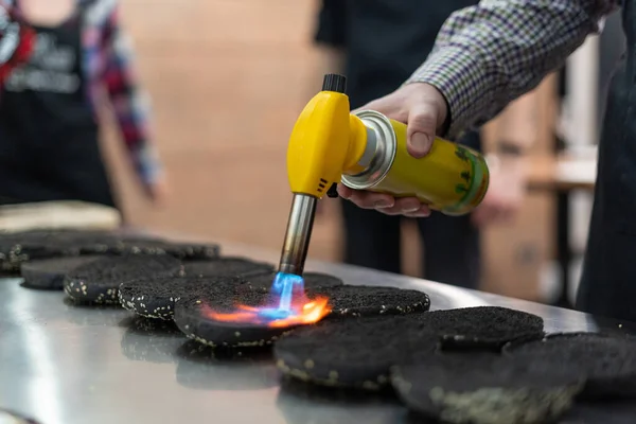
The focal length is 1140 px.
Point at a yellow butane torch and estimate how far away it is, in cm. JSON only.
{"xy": [368, 165], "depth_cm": 100.3}
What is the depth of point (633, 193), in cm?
109.2
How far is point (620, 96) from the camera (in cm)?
112.4
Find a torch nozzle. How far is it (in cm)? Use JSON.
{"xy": [298, 234], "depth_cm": 93.8}
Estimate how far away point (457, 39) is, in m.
1.18
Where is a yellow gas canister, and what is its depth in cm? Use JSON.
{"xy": [421, 175], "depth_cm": 105.6}
